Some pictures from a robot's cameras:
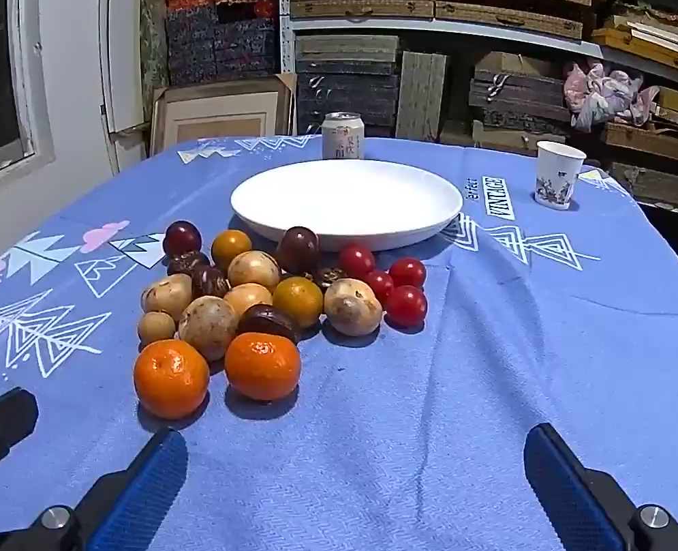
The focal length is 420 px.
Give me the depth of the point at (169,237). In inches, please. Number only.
15
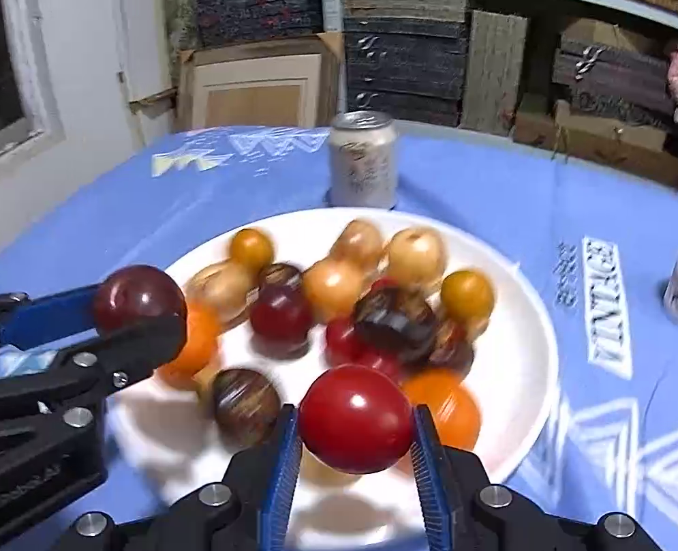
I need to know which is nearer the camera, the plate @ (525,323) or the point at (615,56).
plate @ (525,323)
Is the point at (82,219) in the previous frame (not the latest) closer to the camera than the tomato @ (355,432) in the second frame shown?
No
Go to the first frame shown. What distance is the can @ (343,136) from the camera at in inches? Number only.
24
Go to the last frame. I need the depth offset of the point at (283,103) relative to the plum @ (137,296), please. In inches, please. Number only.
45
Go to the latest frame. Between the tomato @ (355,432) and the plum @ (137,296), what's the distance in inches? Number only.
4
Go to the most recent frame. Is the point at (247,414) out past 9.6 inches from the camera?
No
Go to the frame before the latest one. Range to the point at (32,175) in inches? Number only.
46
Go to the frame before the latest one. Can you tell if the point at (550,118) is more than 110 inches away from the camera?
No
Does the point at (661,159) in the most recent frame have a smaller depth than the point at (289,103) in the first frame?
Yes
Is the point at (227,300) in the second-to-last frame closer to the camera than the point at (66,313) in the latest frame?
No
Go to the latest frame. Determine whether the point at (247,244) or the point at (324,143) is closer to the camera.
point at (247,244)
